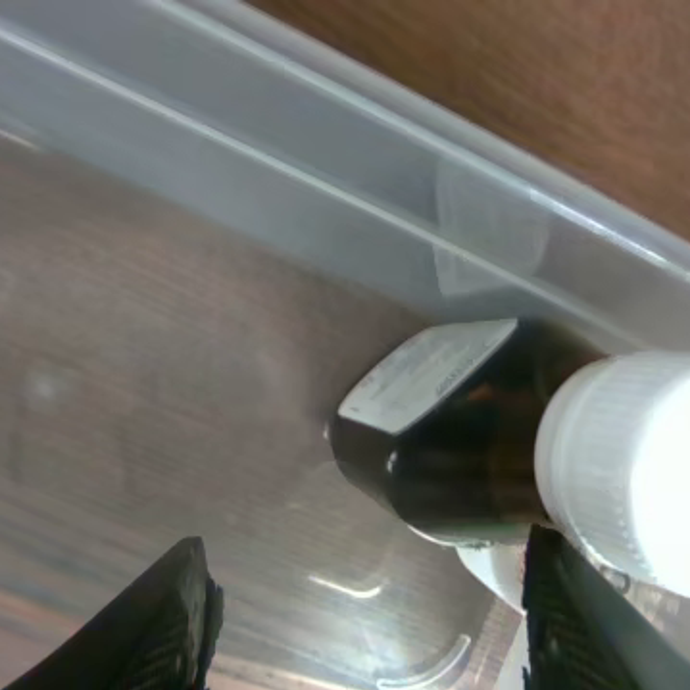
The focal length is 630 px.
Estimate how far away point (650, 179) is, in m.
0.205
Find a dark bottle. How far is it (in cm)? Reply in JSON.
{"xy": [433, 431], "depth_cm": 11.8}
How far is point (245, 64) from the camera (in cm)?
8.0
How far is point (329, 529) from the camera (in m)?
0.183
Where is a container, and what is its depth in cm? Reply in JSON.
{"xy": [147, 131], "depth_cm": 16.9}
